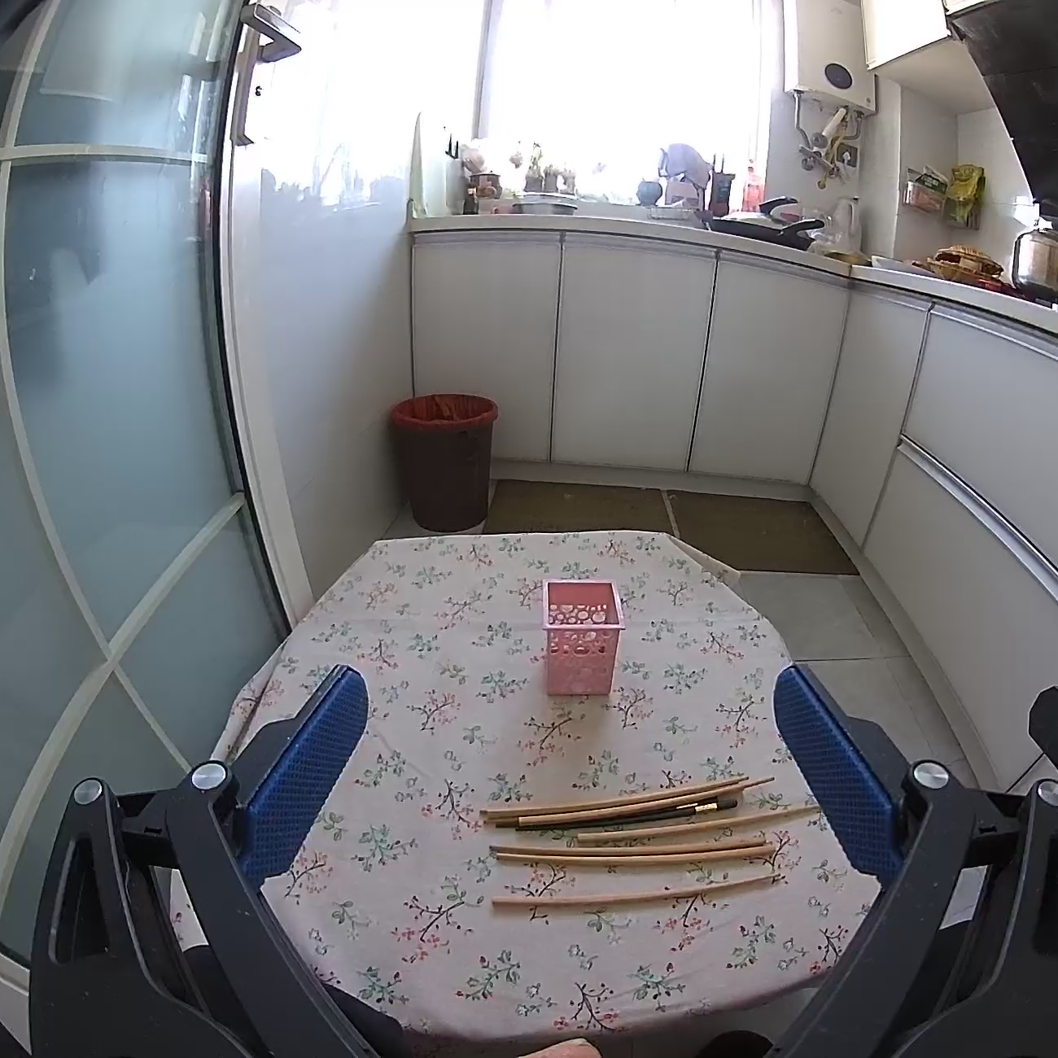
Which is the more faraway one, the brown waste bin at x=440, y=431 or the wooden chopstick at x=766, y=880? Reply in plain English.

In terms of distance to the camera, between the brown waste bin at x=440, y=431 and the wooden chopstick at x=766, y=880 the larger belongs to the brown waste bin.

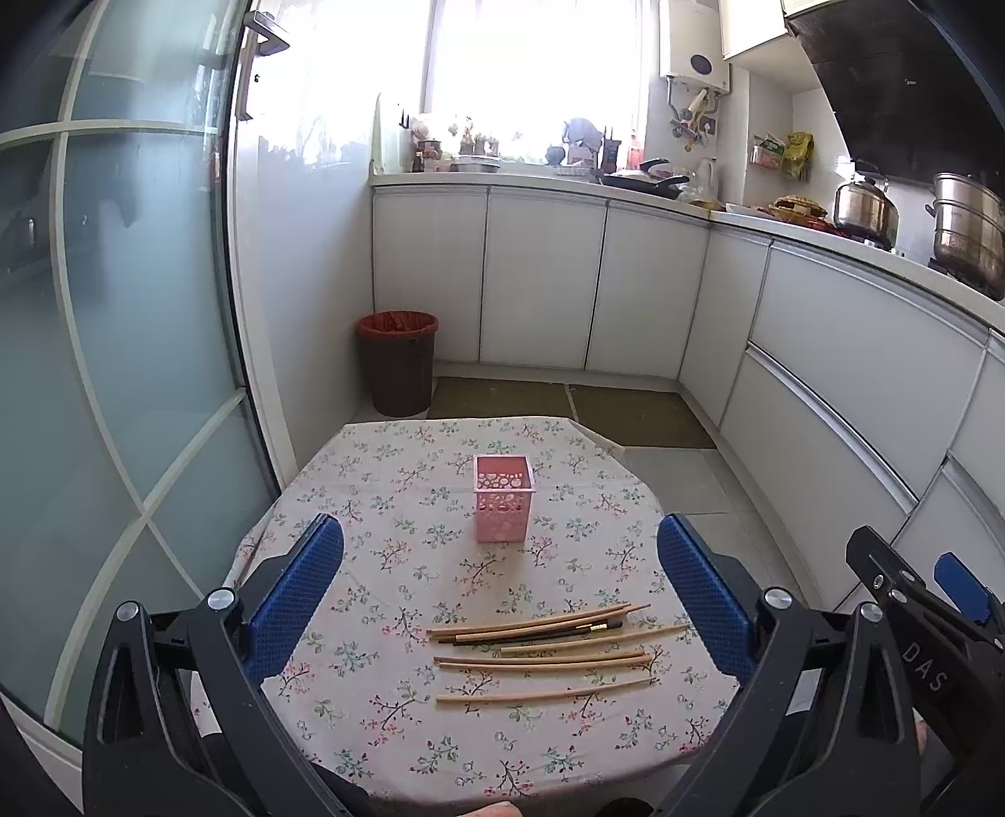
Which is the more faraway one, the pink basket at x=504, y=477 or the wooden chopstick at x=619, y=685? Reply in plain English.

In terms of distance to the camera, between the pink basket at x=504, y=477 and the wooden chopstick at x=619, y=685 the larger belongs to the pink basket.

